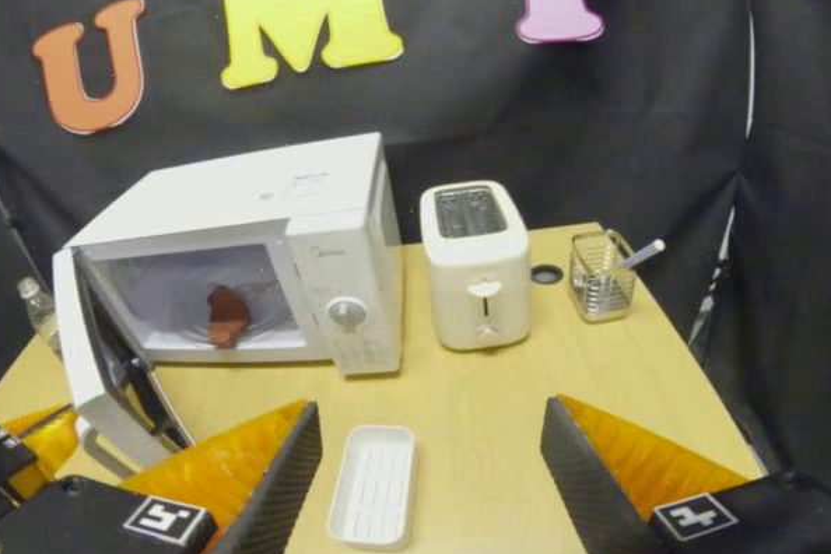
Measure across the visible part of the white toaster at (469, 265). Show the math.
Real span ≈ 12.2 cm
Endpoints: (429, 271), (529, 257)
Apparent span = √((529 − 429)² + (271 − 257)²) = 101 px
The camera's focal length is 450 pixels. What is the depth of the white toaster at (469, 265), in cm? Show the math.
Depth = focal length × real span ÷ apparent span = 450 × 12.2 ÷ 101 = 54.4 cm
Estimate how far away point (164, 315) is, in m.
0.64
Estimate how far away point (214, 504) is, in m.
0.08
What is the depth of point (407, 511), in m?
0.36
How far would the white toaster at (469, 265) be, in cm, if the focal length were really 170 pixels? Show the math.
Depth = focal length × real span ÷ apparent span = 170 × 12.2 ÷ 101 = 20.5 cm
